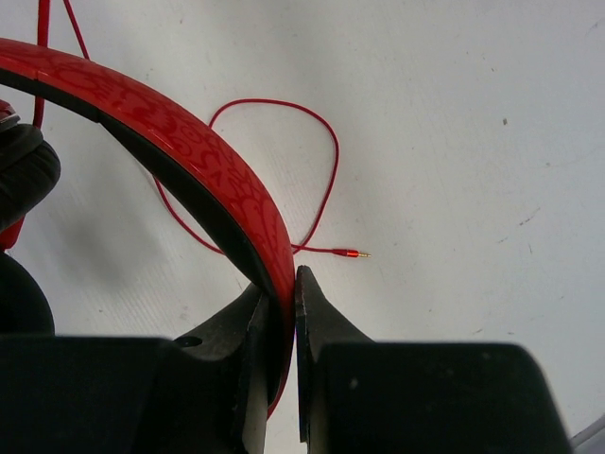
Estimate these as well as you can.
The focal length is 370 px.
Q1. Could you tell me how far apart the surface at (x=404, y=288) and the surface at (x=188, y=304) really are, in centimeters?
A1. I get 21.2 cm.

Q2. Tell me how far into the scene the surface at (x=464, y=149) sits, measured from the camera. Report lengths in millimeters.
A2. Depth: 385 mm.

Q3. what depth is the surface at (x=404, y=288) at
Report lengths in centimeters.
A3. 38.0 cm, roughly.

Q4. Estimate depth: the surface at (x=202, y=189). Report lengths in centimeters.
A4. 9.5 cm, roughly.

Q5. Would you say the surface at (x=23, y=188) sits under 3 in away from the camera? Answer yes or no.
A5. No

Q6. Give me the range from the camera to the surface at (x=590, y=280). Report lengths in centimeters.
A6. The surface at (x=590, y=280) sits about 43.7 cm away.

